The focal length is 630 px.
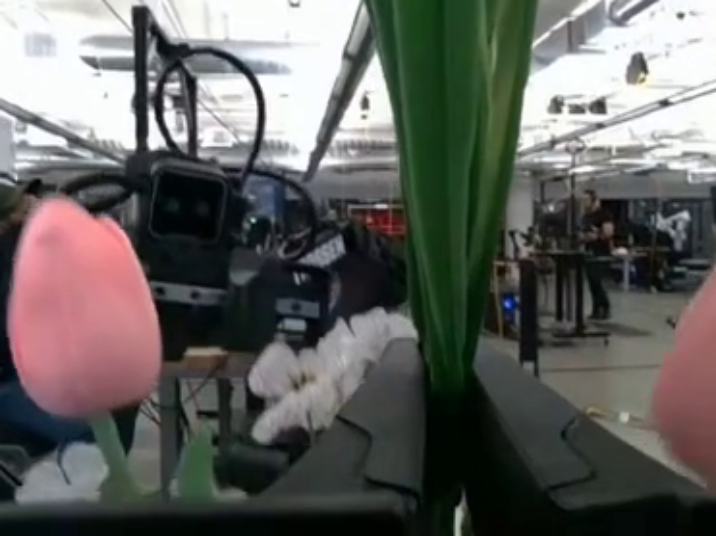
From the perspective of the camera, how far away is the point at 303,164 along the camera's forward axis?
531.5 cm

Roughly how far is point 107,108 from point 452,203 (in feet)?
18.04

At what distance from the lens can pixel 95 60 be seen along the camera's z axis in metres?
4.84

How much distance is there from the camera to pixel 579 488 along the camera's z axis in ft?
0.19

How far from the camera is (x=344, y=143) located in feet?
17.43

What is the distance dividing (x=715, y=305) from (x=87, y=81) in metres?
5.50

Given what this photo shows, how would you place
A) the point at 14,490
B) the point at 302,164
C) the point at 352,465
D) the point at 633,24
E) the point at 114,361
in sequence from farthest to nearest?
the point at 302,164 > the point at 633,24 > the point at 14,490 > the point at 114,361 > the point at 352,465

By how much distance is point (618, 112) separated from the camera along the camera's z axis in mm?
5239

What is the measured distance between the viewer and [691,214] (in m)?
5.41

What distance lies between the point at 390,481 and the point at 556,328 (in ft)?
19.63

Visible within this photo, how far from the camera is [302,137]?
5.23m

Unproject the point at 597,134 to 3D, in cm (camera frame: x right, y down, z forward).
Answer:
(208.1, -116.8, 537.5)

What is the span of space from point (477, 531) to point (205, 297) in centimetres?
28.4

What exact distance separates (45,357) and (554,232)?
5819 millimetres

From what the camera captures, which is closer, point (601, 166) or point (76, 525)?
point (76, 525)

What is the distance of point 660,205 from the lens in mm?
5471

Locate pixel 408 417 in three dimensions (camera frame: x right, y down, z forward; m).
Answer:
(0.006, 0.018, 0.073)

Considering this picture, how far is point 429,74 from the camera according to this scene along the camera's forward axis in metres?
0.08

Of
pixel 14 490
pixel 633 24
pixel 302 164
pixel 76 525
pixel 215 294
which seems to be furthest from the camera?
pixel 302 164

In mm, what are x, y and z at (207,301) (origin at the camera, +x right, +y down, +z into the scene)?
(-84, 19, 349)

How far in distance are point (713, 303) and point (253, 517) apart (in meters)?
0.09

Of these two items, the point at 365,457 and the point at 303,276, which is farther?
the point at 303,276

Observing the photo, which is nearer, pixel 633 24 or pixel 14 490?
pixel 14 490
